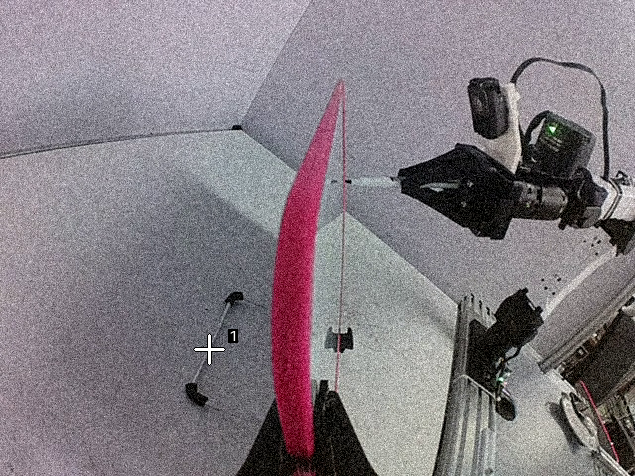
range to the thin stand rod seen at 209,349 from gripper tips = 0.271 m
